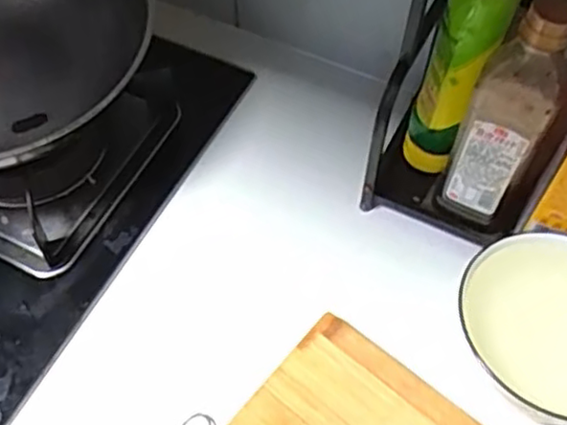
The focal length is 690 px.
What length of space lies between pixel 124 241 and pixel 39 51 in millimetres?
212

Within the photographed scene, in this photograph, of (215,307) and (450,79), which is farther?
(215,307)

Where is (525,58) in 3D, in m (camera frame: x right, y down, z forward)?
(0.169, -0.108, 0.483)

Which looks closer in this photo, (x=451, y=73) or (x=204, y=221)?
(x=451, y=73)

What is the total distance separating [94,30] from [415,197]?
0.347 meters

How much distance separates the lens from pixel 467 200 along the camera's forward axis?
60.6cm

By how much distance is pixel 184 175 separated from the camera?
684 mm

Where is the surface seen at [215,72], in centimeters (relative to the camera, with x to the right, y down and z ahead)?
(-7.4, -15.3, 74.2)

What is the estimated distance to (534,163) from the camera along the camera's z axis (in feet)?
1.864

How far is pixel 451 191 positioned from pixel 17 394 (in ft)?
1.317

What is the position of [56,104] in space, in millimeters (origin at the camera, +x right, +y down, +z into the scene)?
(-216, -102, 639)

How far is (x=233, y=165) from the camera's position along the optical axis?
0.707m

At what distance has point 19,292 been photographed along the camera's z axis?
0.605 m

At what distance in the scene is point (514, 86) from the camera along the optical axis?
0.545 m

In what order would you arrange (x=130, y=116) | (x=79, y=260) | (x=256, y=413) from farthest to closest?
(x=130, y=116) → (x=79, y=260) → (x=256, y=413)

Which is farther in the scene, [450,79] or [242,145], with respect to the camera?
[242,145]

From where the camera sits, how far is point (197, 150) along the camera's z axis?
70.0 centimetres

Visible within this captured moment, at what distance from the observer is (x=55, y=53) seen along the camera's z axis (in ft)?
2.161

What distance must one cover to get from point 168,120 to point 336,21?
0.215 m

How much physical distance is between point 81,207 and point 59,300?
0.096 meters

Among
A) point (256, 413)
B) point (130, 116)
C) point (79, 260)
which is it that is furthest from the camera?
point (130, 116)

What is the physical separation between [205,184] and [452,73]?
10.74 inches

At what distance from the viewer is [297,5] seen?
29.57 inches
